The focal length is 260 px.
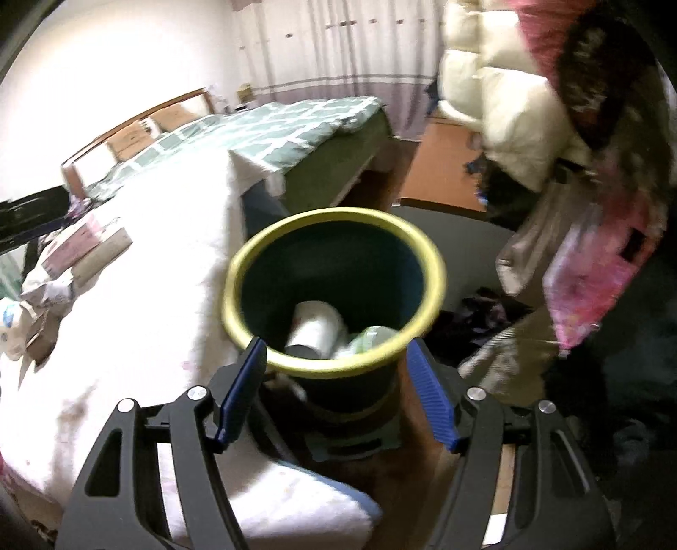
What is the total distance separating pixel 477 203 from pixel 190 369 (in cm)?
65.9

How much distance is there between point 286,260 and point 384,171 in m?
2.058

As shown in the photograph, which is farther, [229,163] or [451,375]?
[229,163]

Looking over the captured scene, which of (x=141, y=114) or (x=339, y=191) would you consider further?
(x=141, y=114)

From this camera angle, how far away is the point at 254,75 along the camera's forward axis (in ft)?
8.446

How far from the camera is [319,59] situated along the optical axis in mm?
2256

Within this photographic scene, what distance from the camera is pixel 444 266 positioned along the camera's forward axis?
26.77 inches

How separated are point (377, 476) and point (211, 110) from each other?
3724mm

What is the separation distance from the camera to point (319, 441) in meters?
0.497

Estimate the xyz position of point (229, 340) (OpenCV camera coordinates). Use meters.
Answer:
(-0.103, 0.062, 0.232)

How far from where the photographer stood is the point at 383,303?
0.395 m

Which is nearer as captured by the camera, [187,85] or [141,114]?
[141,114]

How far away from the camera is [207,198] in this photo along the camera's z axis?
1.083 feet

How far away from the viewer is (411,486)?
1.884 ft

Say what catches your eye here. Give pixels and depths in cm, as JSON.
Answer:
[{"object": "trash bin", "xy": [416, 254], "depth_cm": 29.3}, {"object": "wooden floor", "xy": [405, 466], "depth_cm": 62.6}]

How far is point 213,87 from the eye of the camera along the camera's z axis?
2393 mm

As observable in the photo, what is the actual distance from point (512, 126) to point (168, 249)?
1.333 feet

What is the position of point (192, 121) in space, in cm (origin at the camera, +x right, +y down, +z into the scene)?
(-153.7, -166.9, 211.4)
